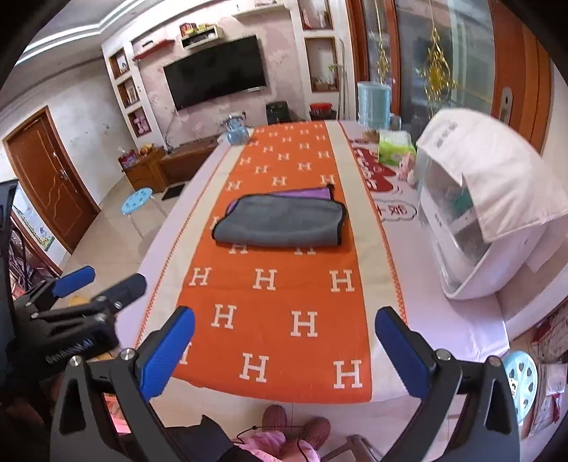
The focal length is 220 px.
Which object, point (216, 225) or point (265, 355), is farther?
point (216, 225)

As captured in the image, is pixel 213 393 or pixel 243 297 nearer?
pixel 243 297

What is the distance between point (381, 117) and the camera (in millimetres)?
685

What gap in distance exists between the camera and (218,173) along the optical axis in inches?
30.02

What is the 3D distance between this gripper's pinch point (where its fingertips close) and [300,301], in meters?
0.26

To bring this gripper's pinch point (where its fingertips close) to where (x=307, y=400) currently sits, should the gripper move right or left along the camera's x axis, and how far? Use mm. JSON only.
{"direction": "right", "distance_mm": 33}

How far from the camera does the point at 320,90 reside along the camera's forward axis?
1.79 meters

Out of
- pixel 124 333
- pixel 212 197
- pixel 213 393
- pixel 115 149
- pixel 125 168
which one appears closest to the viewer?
pixel 124 333

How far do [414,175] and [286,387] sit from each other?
0.61 m

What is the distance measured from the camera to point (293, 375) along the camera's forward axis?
0.29m

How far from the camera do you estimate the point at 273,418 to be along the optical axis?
2.391 ft

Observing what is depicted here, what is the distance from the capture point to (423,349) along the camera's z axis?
0.07 metres

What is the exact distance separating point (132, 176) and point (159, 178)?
0.41 meters

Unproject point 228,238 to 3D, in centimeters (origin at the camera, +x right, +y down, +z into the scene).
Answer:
(-13.1, -1.4, 49.0)

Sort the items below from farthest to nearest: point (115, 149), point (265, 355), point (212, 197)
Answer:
point (115, 149)
point (212, 197)
point (265, 355)

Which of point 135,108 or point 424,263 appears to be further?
point 135,108

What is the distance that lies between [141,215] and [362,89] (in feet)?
8.03

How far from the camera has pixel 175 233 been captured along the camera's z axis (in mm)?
564

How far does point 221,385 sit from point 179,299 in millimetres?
207

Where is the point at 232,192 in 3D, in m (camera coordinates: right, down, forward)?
(-0.165, -0.160, 0.649)

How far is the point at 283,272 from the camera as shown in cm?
42.8

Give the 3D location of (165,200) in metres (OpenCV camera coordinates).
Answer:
(-1.377, -0.497, 2.188)

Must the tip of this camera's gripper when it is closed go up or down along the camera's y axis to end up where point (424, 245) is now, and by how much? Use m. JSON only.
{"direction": "up", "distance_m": 0.034}

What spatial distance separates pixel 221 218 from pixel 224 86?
2072mm

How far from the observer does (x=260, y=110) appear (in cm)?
206.5

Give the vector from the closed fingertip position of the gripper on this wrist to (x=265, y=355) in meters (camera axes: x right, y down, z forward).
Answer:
(-0.034, 0.145, 0.192)

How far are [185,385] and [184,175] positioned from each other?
7.310 ft
